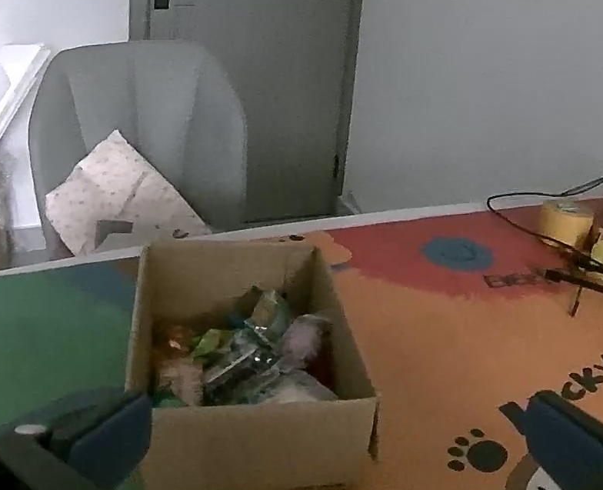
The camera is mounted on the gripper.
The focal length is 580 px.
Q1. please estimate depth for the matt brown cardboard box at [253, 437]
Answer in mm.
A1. 336 mm

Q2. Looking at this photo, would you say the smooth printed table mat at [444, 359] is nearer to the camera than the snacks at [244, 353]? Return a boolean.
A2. false

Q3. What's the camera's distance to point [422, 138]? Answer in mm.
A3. 1837 mm

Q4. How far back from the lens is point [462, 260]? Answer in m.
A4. 0.712 m

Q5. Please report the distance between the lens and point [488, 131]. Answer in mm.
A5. 1513 mm

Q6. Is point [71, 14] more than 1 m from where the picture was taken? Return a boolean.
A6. true

